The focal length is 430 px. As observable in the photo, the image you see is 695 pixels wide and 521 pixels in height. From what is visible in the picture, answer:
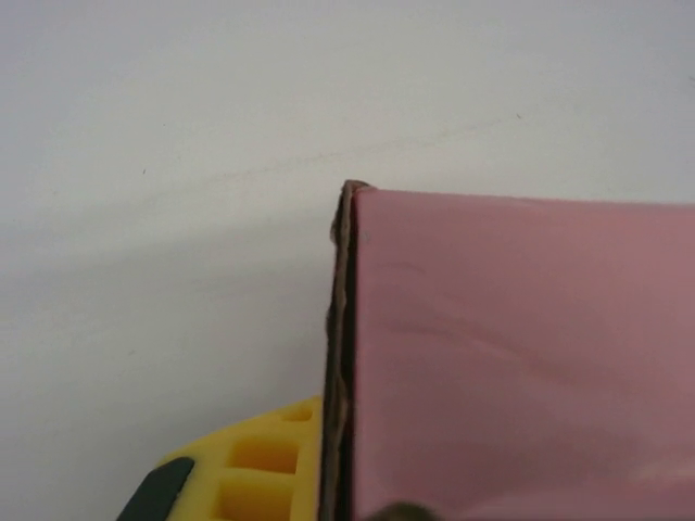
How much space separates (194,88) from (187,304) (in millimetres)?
144

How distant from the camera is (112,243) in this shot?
17.8 centimetres

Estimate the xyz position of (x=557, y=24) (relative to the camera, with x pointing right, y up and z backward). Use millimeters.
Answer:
(139, 153, -273)

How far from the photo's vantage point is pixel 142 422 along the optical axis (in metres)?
0.135

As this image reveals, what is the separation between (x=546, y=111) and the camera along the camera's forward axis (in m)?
0.222

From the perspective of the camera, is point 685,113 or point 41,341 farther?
point 685,113

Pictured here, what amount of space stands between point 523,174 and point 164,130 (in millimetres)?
181

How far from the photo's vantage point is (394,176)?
7.75 inches

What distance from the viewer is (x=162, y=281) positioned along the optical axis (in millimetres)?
166

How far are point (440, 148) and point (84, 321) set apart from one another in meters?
0.171

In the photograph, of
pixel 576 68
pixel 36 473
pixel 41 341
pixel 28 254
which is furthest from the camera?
pixel 576 68

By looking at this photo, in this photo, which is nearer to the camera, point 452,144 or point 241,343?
point 241,343

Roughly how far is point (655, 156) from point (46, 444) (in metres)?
0.272

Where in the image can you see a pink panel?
[521,347]

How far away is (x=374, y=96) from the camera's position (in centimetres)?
23.3

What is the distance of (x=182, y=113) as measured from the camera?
0.229 meters

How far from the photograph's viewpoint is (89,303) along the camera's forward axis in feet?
0.529

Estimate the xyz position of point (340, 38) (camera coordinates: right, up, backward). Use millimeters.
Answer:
(-2, 142, -270)
